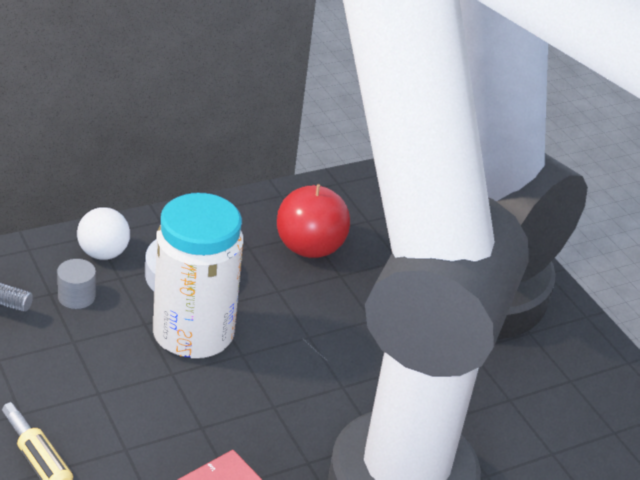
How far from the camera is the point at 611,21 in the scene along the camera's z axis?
0.638 m

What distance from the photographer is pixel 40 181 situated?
4.774ft

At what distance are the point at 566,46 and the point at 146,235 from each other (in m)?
0.525

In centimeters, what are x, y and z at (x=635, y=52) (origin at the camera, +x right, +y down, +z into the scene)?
(16.0, -9.5, 64.4)

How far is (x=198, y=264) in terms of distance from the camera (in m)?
0.917

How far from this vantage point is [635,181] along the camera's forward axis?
2517mm

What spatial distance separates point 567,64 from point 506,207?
196.3 centimetres

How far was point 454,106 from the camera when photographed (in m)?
0.688

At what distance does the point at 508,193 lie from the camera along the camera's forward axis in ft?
3.155

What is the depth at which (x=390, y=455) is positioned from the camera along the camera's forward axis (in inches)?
33.13

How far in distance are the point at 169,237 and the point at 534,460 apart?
315 mm

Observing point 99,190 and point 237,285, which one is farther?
point 99,190

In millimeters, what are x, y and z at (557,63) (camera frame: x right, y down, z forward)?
(531, -395, 2843)

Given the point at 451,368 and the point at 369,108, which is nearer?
the point at 369,108

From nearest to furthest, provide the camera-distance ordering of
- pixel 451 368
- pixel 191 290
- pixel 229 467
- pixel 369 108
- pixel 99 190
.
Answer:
pixel 369 108 → pixel 451 368 → pixel 229 467 → pixel 191 290 → pixel 99 190

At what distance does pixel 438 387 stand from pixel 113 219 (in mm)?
362

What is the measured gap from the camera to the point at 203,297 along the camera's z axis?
0.938m
